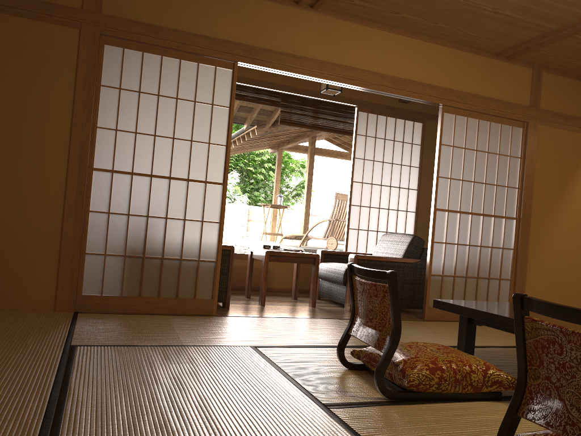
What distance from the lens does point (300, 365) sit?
2568mm

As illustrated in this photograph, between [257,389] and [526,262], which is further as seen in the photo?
[526,262]

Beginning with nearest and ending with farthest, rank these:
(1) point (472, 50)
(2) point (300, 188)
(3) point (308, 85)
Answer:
(1) point (472, 50), (3) point (308, 85), (2) point (300, 188)

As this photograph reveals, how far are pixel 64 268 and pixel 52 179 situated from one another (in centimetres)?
61

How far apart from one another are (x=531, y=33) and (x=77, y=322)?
4.14 metres

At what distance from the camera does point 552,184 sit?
4983 millimetres

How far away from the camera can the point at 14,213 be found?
3324mm

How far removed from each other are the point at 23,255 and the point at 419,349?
8.54 feet

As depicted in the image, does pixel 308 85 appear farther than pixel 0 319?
Yes

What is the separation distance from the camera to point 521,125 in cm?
487

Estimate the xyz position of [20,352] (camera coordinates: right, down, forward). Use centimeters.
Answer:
(-128, 59, 238)

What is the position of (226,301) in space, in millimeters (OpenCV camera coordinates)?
(-537, 614, 4194)

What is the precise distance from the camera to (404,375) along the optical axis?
2.14m

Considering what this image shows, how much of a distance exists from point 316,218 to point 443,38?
827cm

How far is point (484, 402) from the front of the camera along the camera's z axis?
7.22 feet

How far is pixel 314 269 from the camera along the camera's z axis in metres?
4.72

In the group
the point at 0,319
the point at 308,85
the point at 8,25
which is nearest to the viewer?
the point at 0,319

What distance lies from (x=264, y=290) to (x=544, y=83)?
338 cm

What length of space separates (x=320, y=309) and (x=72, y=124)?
2.56 m

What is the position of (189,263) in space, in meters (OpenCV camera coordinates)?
(-1.28, 0.45, 6.37)

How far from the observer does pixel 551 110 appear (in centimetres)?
494

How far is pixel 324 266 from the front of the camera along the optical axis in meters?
5.14
